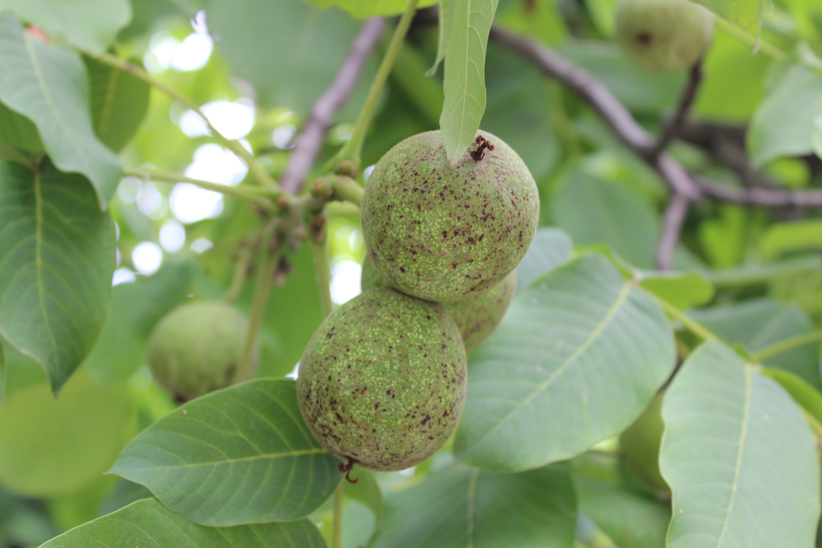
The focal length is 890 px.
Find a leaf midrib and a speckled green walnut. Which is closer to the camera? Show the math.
Leaf midrib: pixel (229, 460), depth: about 24.2 cm
Speckled green walnut: pixel (384, 380), depth: about 21.9 cm
Depths: 21.9 < 24.2
Closer: speckled green walnut
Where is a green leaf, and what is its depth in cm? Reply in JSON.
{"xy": [234, 458], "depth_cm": 24.3}
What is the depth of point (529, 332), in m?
0.290
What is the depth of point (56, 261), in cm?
27.1
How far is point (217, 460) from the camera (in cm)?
24.0
